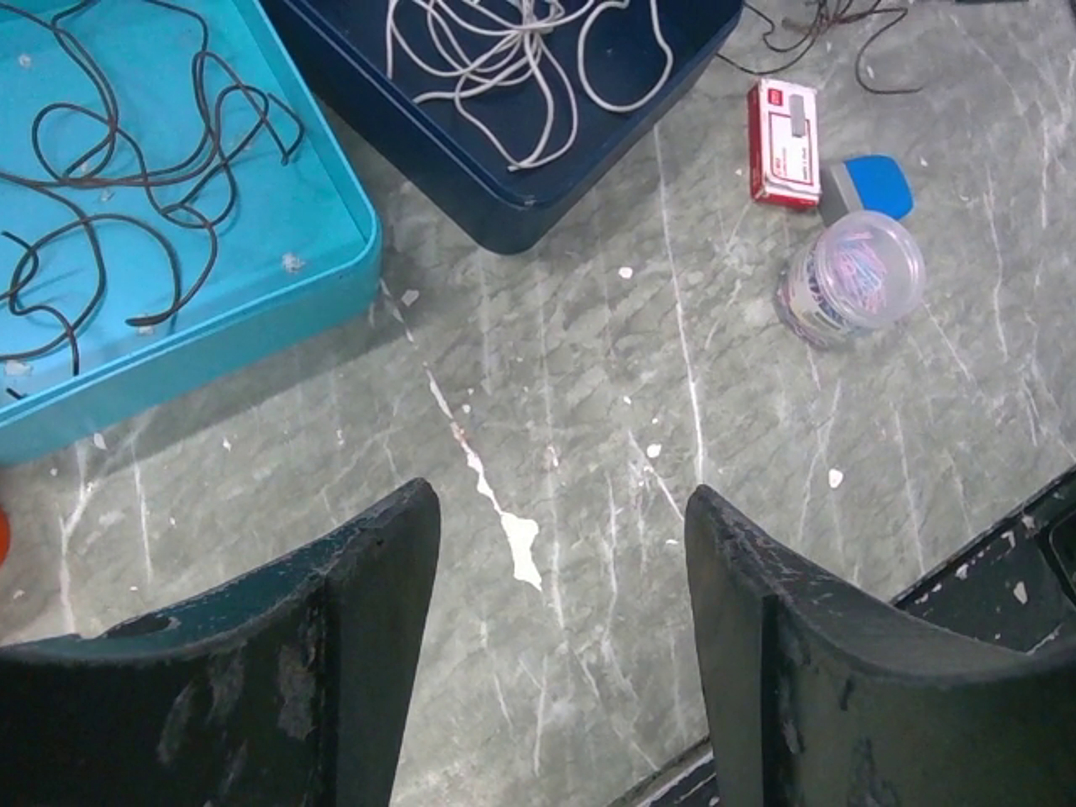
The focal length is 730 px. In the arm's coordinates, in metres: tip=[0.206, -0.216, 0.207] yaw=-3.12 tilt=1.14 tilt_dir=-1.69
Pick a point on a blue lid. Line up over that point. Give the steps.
Blue lid: at (876, 175)
Where the gripper would land: (449, 539)
Offset right in the picture ≈ 0.228 m
Offset up in the picture ≈ 0.211 m
Picture right, in the arm's axes = (cos(yaw), sin(yaw)) = (cos(-3.12), sin(-3.12)) = (-1.000, -0.022)
Picture up, in the arm's axes = (-sin(yaw), cos(yaw)) = (0.022, -1.000)
Move = offset right * picture right + offset up * picture up = 0.228 * (-1.000, -0.022) + 0.211 * (0.022, -1.000) = (-0.223, -0.216) m
Goal = tip + move = (0.206, -0.216) + (-0.223, -0.216) = (-0.017, -0.432) m
Length of the move = sqrt((-0.223)^2 + (-0.216)^2) = 0.310 m
Lined up to begin with (within 0.02 m)? 0.310 >= 0.02, so no
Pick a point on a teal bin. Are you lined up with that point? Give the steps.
Teal bin: at (278, 242)
Where the gripper would land: (449, 539)
Offset right in the picture ≈ -0.087 m
Offset up in the picture ≈ 0.132 m
Picture right, in the arm's axes = (cos(yaw), sin(yaw)) = (cos(-3.12), sin(-3.12)) = (-1.000, -0.022)
Picture up, in the arm's axes = (-sin(yaw), cos(yaw)) = (0.022, -1.000)
Move = offset right * picture right + offset up * picture up = -0.087 * (-1.000, -0.022) + 0.132 * (0.022, -1.000) = (0.090, -0.130) m
Goal = tip + move = (0.206, -0.216) + (0.090, -0.130) = (0.296, -0.346) m
Length of the move = sqrt(0.090^2 + (-0.130)^2) = 0.158 m
Lined up (within 0.02 m)? 0.158 >= 0.02, so no
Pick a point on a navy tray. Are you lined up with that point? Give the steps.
Navy tray: at (505, 205)
Where the gripper would land: (449, 539)
Offset right in the picture ≈ 0.009 m
Offset up in the picture ≈ 0.142 m
Picture right, in the arm's axes = (cos(yaw), sin(yaw)) = (cos(-3.12), sin(-3.12)) = (-1.000, -0.022)
Picture up, in the arm's axes = (-sin(yaw), cos(yaw)) = (0.022, -1.000)
Move = offset right * picture right + offset up * picture up = 0.009 * (-1.000, -0.022) + 0.142 * (0.022, -1.000) = (-0.006, -0.142) m
Goal = tip + move = (0.206, -0.216) + (-0.006, -0.142) = (0.200, -0.358) m
Length of the move = sqrt((-0.006)^2 + (-0.142)^2) = 0.142 m
Lined up (within 0.02 m)? 0.142 >= 0.02, so no
